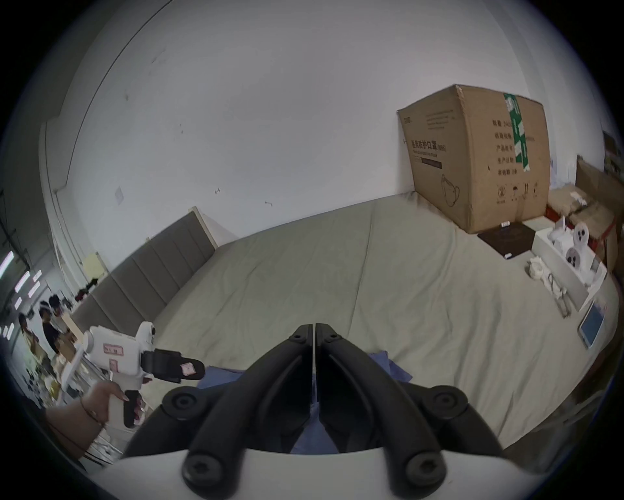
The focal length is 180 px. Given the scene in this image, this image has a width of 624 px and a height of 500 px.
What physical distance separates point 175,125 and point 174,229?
0.79 m

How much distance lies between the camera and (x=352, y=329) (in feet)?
1.25

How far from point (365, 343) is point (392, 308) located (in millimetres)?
108

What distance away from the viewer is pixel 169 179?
3.721 ft

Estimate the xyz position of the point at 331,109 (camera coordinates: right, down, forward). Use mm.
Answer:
(108, -785, 833)

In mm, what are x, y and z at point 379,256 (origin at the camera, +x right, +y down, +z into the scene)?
(218, 22, 573)

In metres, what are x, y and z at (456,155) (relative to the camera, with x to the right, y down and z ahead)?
(0.484, -0.317, 0.438)

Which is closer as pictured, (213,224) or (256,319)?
(256,319)

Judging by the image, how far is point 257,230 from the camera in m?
1.29

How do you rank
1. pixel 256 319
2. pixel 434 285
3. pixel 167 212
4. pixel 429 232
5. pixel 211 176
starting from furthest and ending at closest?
1. pixel 167 212
2. pixel 211 176
3. pixel 429 232
4. pixel 256 319
5. pixel 434 285

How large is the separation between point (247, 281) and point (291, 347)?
0.70 metres

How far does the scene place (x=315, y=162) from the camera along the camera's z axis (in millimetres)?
1010

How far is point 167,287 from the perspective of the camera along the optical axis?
86.8 centimetres

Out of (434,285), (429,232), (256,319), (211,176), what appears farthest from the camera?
(211,176)

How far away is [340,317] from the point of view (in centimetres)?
42.6

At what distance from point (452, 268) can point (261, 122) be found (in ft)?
3.85

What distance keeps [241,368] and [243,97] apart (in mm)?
1319

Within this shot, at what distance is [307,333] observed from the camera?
9.8cm

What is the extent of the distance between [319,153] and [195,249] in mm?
1052

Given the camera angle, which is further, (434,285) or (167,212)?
(167,212)

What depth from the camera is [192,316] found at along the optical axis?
0.64 m

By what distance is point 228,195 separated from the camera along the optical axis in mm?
1174

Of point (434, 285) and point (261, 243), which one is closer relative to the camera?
point (434, 285)
